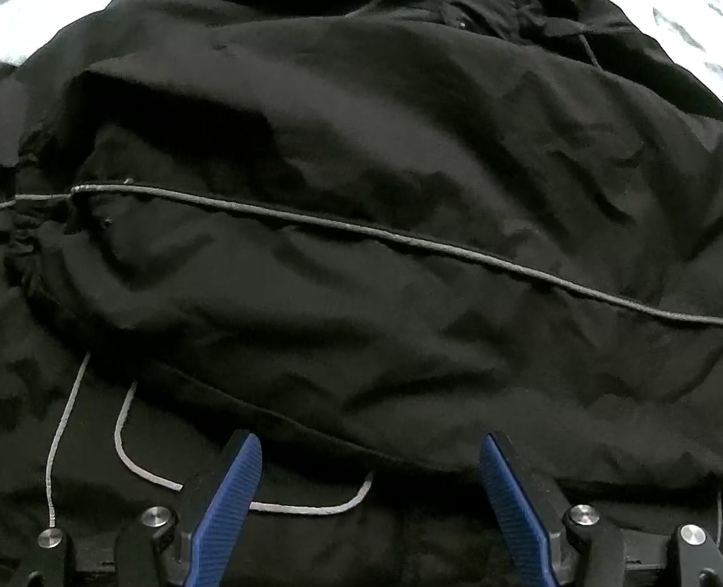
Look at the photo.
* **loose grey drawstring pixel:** [117, 436]
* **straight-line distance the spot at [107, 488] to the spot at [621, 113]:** 29.8 cm
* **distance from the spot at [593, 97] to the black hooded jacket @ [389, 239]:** 13.3 cm
